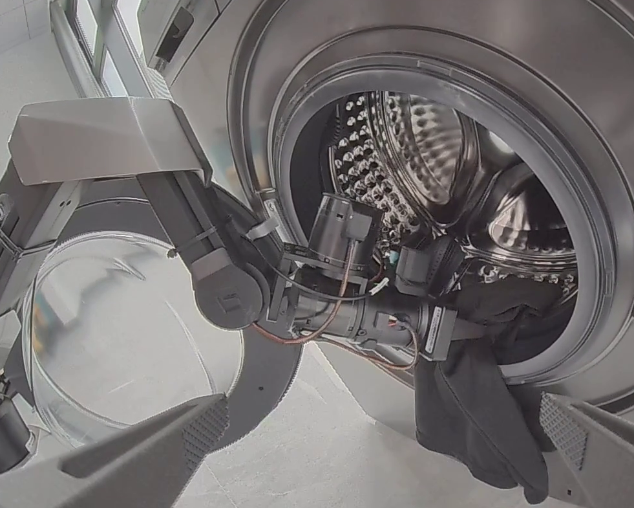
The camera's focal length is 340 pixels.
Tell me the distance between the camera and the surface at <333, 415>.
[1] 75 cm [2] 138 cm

1

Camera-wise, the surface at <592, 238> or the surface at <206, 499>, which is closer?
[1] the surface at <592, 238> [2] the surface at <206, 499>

1

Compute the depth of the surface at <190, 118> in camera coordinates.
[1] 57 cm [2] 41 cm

2

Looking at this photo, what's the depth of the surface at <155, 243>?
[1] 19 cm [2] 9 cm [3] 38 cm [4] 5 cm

3

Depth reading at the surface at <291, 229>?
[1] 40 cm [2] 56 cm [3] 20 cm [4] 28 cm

1

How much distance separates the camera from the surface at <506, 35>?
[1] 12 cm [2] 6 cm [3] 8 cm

1

